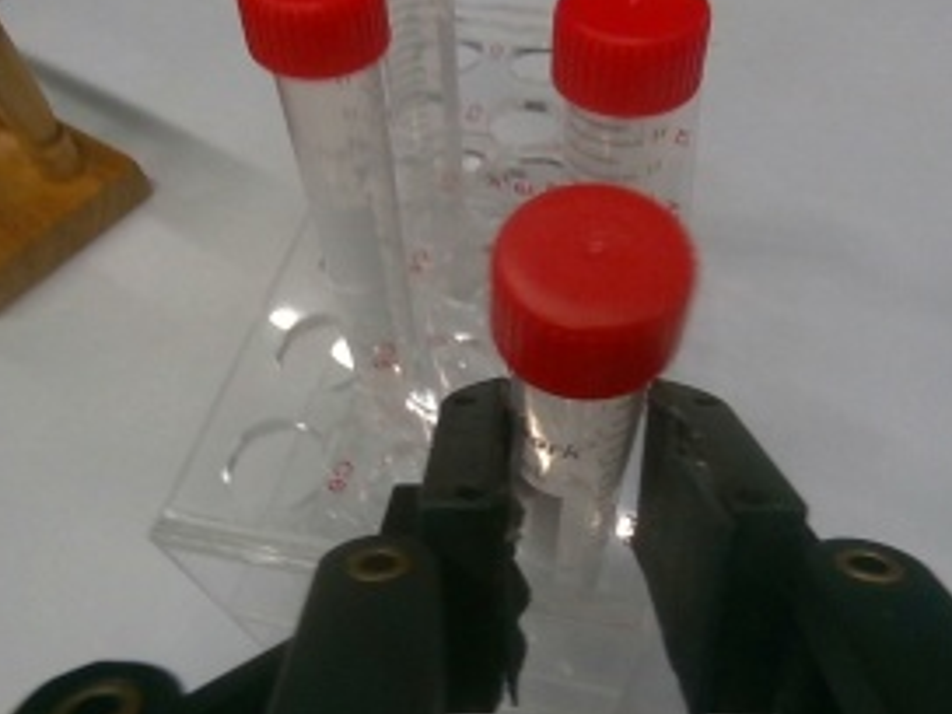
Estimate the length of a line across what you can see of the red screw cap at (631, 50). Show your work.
True size ≈ 2.0 cm
Edges: (554, 50), (705, 50)
Apparent size = 705 - 554 = 151 px
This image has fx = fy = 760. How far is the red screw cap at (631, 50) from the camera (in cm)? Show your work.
Distance = focal length · true size / apparent size = 760 · 2.0 / 151 = 10.1 cm
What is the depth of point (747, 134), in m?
0.279
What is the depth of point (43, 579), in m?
0.190
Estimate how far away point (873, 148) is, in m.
0.274
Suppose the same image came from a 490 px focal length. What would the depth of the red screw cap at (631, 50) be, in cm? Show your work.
Distance = focal length · true size / apparent size = 490 · 2.0 / 151 = 6.5 cm
